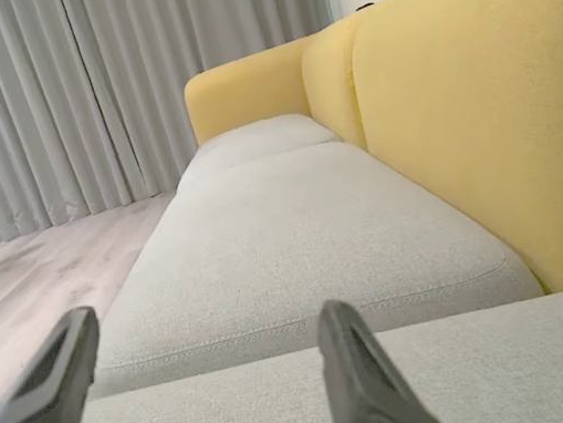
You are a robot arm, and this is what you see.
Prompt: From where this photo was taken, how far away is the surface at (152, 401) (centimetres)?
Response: ~44.6 centimetres

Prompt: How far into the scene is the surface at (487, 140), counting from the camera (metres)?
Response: ~0.755 metres

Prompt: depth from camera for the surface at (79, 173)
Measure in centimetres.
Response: ~369.1 centimetres

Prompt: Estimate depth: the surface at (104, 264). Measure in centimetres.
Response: ~239.4 centimetres

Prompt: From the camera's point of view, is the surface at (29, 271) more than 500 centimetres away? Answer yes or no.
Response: no

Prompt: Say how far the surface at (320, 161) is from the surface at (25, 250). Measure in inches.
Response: ~96.9 inches

